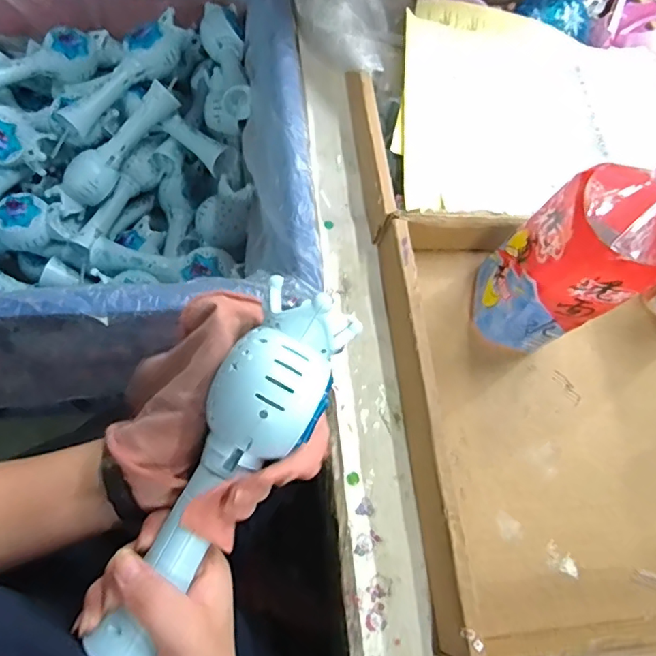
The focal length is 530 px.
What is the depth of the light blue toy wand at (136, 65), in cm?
77.1
